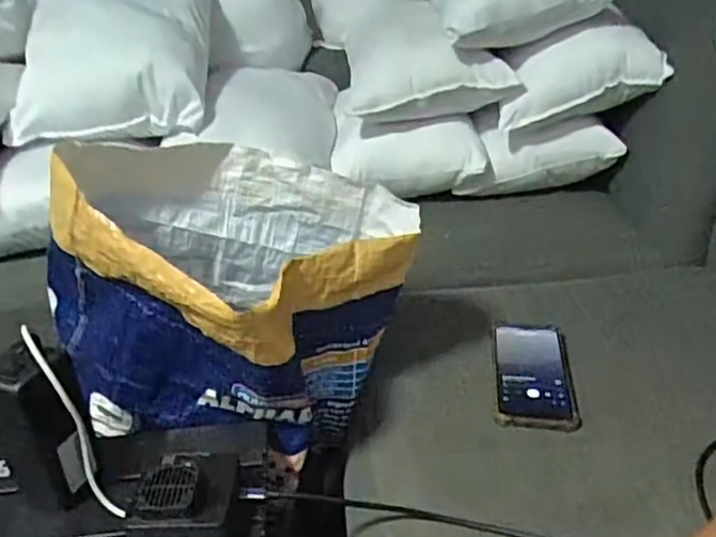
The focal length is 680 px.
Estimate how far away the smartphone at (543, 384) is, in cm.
72.9
